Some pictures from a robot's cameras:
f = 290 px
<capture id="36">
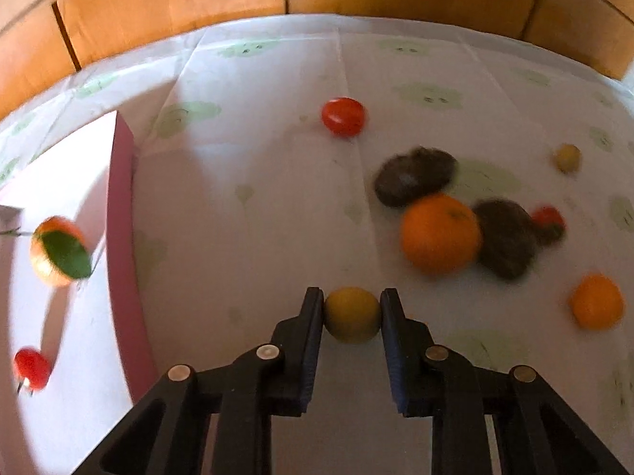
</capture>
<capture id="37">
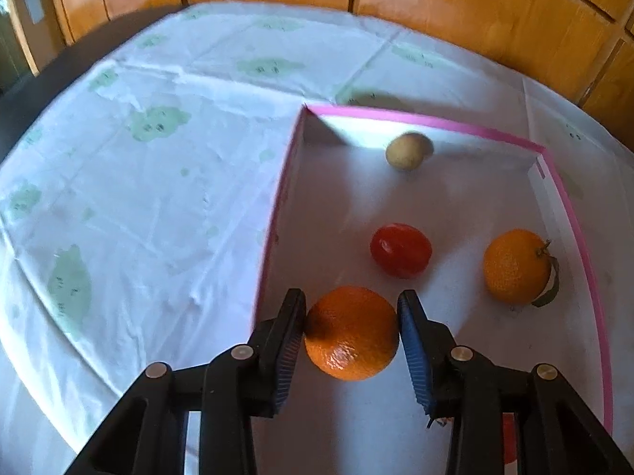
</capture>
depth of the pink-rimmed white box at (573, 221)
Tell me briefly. It's 0.157 m away.
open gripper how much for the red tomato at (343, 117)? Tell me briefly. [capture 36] About 0.030 m across.
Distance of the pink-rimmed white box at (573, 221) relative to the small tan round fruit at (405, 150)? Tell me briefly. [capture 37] 0.127 m
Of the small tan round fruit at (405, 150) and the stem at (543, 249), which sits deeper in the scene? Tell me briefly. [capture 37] The small tan round fruit is deeper.
